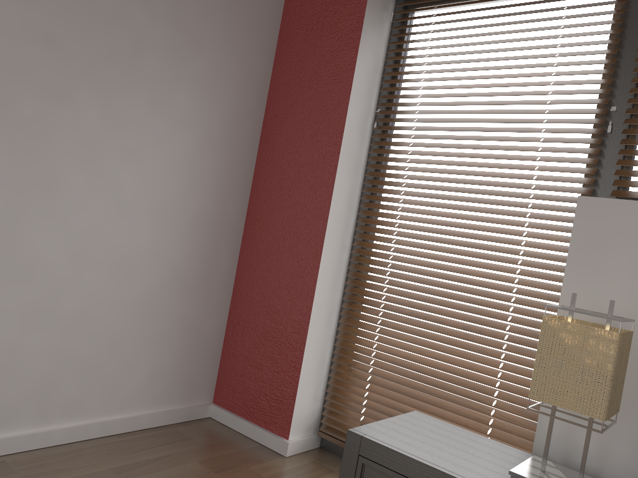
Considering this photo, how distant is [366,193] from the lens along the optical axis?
8.22 ft

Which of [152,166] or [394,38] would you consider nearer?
[152,166]

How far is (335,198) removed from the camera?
2379 millimetres

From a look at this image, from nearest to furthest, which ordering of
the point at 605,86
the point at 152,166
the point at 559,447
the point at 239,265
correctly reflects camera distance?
the point at 559,447 → the point at 605,86 → the point at 152,166 → the point at 239,265

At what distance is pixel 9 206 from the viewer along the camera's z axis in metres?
1.84

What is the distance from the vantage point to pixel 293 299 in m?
2.43

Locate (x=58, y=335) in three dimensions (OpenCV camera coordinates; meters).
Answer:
(-0.96, 0.35, 2.03)

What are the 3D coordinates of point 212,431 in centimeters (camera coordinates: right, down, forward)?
(-48, 86, 247)

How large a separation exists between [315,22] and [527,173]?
3.87 ft

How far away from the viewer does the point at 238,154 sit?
102 inches

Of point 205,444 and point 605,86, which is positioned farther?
point 205,444

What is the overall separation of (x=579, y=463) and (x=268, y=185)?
5.50 feet

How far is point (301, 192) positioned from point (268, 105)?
502mm

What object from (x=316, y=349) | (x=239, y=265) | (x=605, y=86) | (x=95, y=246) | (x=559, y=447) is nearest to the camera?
(x=559, y=447)

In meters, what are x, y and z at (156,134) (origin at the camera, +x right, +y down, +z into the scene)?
(-0.66, -0.42, 2.23)

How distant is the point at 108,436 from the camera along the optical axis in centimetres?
223

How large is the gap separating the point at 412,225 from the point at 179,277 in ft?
3.38

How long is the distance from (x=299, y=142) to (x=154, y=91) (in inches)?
26.1

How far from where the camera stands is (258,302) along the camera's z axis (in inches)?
101

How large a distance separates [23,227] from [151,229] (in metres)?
0.50

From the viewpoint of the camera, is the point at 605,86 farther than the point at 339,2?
No

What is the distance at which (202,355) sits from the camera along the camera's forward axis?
2.58 m

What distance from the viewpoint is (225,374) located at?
264 centimetres
